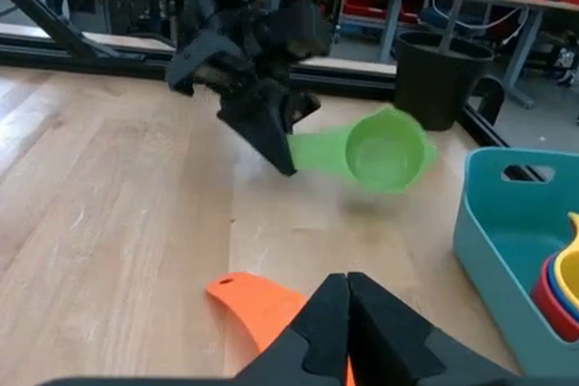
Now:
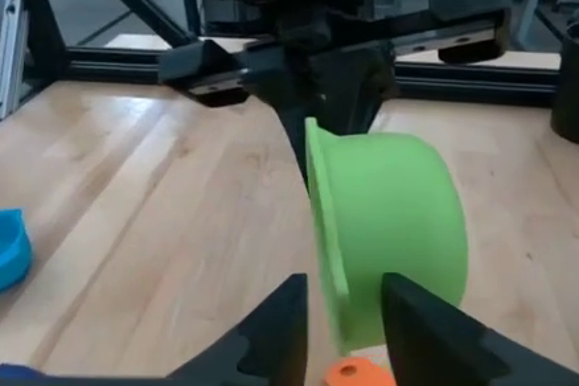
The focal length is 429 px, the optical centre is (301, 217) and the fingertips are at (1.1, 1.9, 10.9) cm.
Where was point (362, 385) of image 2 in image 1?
[241, 291]
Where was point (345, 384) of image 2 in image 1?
[225, 291]
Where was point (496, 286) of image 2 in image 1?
[350, 222]
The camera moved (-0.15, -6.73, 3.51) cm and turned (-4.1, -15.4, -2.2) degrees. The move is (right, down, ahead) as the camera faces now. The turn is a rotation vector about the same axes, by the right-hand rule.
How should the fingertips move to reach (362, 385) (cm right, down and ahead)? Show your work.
Match in image 1: (241, 291)
Lens distortion: small
With the camera's turn undone = (241, 291) rotated by (4.1, 15.4, 2.2) degrees = (355, 259)
Disparity in y = 259 − 385 = -126 px
Pixels from centre = 259 − 217 = 42 px
Depth = (focal length × move down − pixels from centre × move ahead) ÷ disparity = (429 × (-6.73) − 42 × 3.51) ÷ (-126) = (-2887.17 − 147.42) ÷ (-126) = -3034.59 ÷ (-126) = 24.1 cm
Right of the camera = (x − centre x) × depth ÷ focal length = (362 − 301) × 24.1 ÷ 429 = 3.4 cm
Down from the camera = (y − centre y) × depth ÷ focal length = (385 − 217) × 24.1 ÷ 429 = 9.4 cm
Offset = (right, down, depth) − fingertips = (3.4, 9.4, 24.1) − (1.1, 1.9, 10.9) = (2.3, 7.5, 13.2) cm
Between the fingers? no
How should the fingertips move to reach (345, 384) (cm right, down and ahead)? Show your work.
Match in image 1: (225, 291)
Lens distortion: small
With the camera's turn undone = (225, 291) rotated by (4.1, 15.4, 2.2) degrees = (339, 258)
Disparity in y = 258 − 384 = -126 px
Pixels from centre = 258 − 217 = 41 px
Depth = (focal length × move down − pixels from centre × move ahead) ÷ disparity = (429 × (-6.73) − 41 × 3.51) ÷ (-126) = (-2887.17 − 143.91) ÷ (-126) = -3031.08 ÷ (-126) = 24.1 cm
Right of the camera = (x − centre x) × depth ÷ focal length = (345 − 301) × 24.1 ÷ 429 = 2.5 cm
Down from the camera = (y − centre y) × depth ÷ focal length = (384 − 217) × 24.1 ÷ 429 = 9.4 cm
Offset = (right, down, depth) − fingertips = (2.5, 9.4, 24.1) − (1.1, 1.9, 10.9) = (1.4, 7.5, 13.2) cm
Between the fingers? no
